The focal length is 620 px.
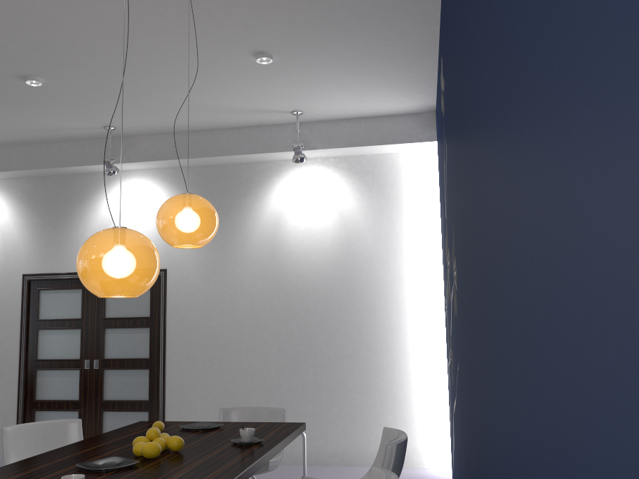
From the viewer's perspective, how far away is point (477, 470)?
2578 mm

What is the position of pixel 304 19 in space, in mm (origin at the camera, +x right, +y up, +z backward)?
(-108, 1522, -4342)

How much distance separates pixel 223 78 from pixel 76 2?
1.48 metres

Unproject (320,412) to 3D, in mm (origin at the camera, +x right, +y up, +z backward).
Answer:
(7, -1763, -6325)

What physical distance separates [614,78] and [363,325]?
586 cm

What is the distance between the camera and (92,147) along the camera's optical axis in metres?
6.84

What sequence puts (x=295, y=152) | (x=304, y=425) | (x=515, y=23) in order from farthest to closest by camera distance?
(x=295, y=152) > (x=304, y=425) > (x=515, y=23)

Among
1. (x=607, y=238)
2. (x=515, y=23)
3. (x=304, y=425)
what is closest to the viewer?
(x=607, y=238)

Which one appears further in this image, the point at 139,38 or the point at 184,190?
the point at 184,190

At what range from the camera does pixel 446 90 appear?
3908 mm

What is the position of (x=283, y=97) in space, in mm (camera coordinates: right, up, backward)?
(-338, 1310, -5774)

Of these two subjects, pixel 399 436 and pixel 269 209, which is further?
pixel 269 209

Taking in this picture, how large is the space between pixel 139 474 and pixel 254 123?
4.48 metres

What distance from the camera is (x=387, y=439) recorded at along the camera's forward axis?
3511mm

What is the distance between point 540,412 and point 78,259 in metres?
2.13

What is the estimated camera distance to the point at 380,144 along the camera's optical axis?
6300 millimetres

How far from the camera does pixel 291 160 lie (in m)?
6.75

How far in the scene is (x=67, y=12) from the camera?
4157 mm

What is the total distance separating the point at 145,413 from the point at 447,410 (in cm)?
320

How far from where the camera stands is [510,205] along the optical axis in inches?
52.5

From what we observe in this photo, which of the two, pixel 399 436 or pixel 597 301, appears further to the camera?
pixel 399 436

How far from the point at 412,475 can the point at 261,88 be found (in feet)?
12.5

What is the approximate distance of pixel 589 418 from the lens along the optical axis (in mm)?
744
